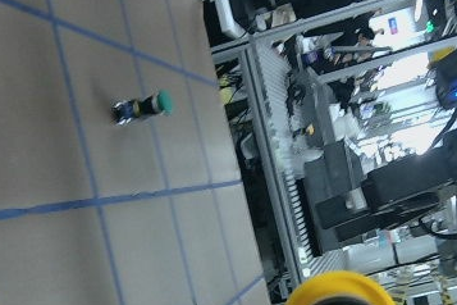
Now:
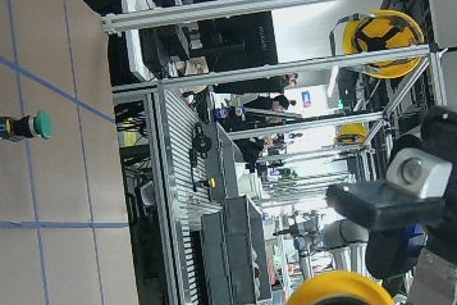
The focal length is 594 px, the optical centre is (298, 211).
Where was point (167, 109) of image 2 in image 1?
[260, 63]
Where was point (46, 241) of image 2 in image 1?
[177, 205]
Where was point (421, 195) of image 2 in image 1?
moved
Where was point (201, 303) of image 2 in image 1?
[312, 246]
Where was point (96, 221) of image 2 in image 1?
[214, 181]
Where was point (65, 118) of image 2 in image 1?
[177, 90]
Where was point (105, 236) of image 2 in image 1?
[223, 194]
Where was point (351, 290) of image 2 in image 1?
moved
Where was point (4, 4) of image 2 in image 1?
out of view
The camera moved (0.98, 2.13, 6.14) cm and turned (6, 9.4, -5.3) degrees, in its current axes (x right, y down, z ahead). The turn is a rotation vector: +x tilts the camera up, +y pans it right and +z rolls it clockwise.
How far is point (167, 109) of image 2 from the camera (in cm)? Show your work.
In image 1: (260, 63)
Lens distortion: small
Without the rotation = (260, 63) rotated by (-6, -9.4, 5.3) degrees = (173, 118)
Disparity in y = 118 - 109 = 9 px, too small to triangulate
Depth: about 202.3 cm
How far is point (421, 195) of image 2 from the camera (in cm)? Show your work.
In image 1: it moved, so can't triangulate
Depth: about 20.1 cm
